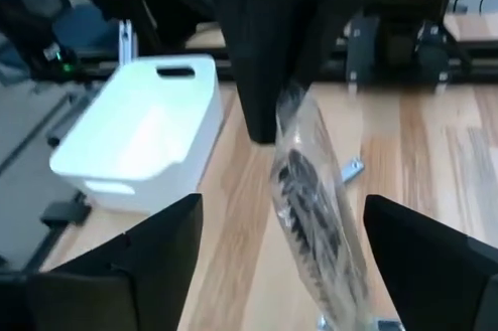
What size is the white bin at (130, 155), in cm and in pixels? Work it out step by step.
Physical size ≈ 22.2 cm
Opposite edges: (98, 205), (211, 58)
Apparent size = sqrt((211 - 98)^2 + (205 - 58)^2) = 185 px
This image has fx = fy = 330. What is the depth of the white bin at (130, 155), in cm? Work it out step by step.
Depth = focal length * physical size / apparent size = 330 * 22.2 / 185 = 39.6 cm
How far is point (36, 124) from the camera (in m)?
1.985
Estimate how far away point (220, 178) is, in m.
0.389
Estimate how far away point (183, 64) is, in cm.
43.5
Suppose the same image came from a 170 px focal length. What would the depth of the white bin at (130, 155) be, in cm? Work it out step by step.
Depth = focal length * physical size / apparent size = 170 * 22.2 / 185 = 20.4 cm
